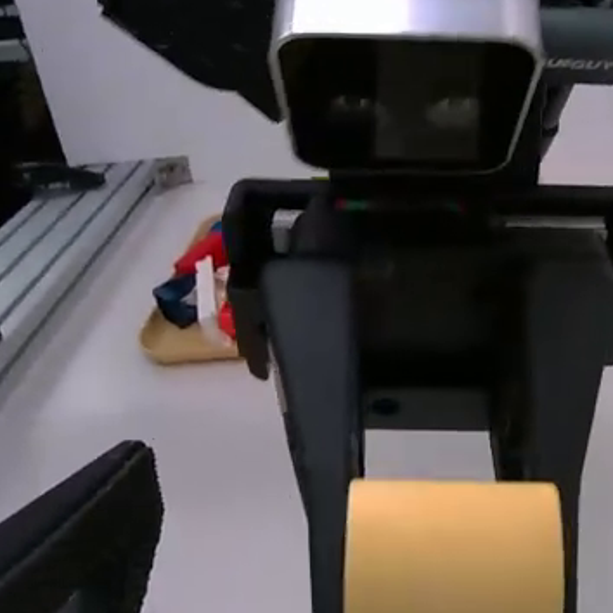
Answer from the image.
Relative to where the gripper currently aims, the yellow block lies 1 cm to the right and 1 cm down.
